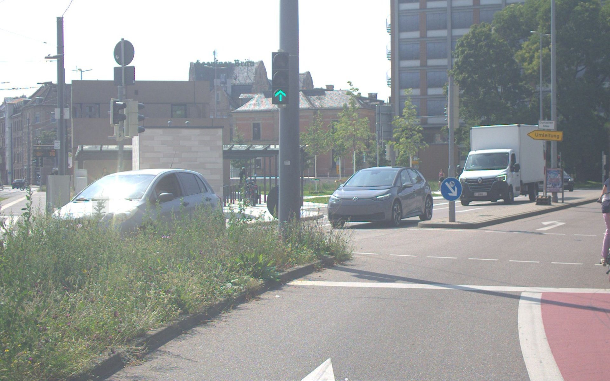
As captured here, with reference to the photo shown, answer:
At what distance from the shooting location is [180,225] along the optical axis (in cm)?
1436

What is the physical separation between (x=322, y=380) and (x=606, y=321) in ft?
14.3

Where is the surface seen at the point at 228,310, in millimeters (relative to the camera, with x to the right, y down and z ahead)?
(-767, 1272, 11226)

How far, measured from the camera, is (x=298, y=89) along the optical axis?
55.5 feet

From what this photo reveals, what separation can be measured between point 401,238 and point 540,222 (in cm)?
718

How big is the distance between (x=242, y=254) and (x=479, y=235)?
36.6 ft

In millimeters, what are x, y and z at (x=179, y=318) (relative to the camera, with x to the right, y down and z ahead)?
(-1103, 1176, 9732)

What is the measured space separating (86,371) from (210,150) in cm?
2836

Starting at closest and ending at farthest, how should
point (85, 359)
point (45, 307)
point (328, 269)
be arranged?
point (85, 359), point (45, 307), point (328, 269)

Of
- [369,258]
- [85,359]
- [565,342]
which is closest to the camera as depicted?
[85,359]

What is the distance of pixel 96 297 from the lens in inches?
385

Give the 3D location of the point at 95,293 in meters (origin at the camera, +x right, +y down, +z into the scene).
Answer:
(-1.89, 0.97, 9.94)

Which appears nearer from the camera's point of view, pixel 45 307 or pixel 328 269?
pixel 45 307

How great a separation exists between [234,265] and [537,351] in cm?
466

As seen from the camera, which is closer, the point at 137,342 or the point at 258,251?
the point at 137,342

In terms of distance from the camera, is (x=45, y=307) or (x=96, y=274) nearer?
(x=45, y=307)

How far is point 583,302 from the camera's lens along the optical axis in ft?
41.4

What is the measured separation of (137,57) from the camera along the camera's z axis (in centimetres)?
2517

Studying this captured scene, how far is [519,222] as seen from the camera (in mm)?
28455

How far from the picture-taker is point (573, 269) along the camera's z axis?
645 inches

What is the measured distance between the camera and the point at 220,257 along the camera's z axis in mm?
12285

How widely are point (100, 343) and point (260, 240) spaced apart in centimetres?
667

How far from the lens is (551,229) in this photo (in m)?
25.7
